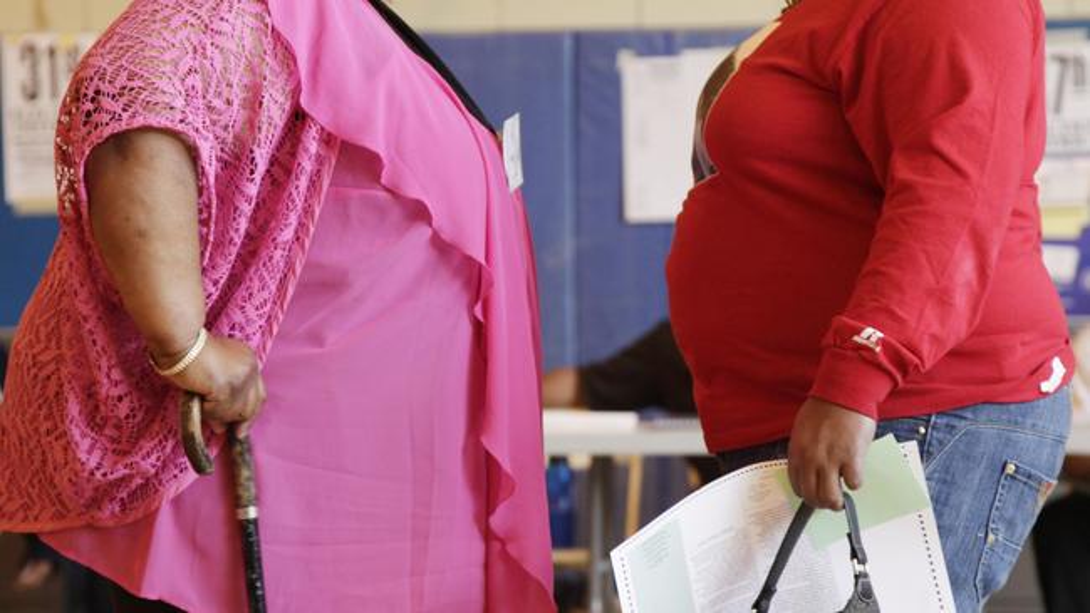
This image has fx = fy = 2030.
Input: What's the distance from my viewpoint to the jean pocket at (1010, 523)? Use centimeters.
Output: 239
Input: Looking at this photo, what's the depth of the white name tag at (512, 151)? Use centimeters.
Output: 282
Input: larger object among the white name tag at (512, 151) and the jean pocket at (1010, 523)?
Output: jean pocket
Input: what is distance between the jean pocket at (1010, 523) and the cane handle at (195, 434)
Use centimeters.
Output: 96
